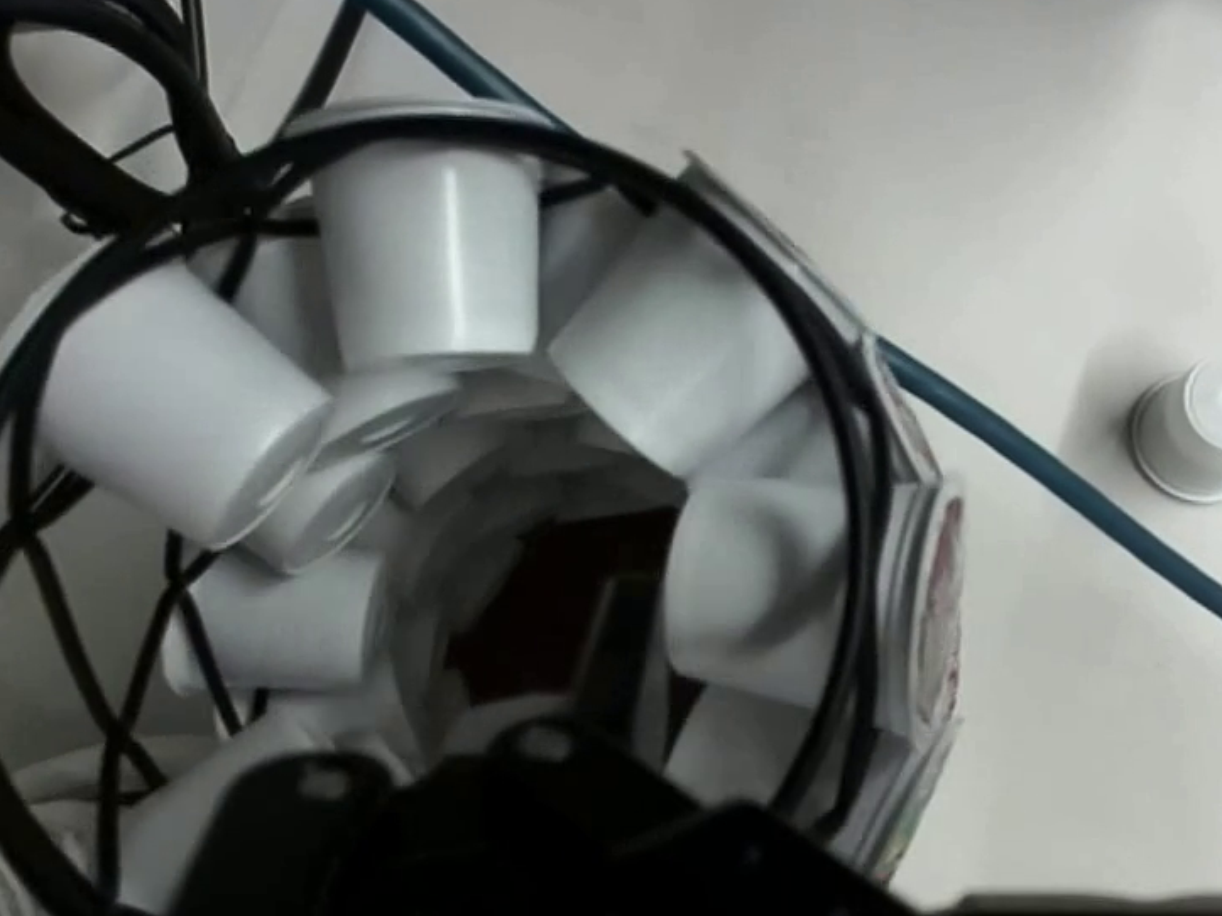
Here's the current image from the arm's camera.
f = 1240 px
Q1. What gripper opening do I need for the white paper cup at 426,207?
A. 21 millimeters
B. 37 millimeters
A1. B. 37 millimeters

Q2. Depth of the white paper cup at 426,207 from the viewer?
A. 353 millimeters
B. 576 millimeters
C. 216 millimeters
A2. C. 216 millimeters

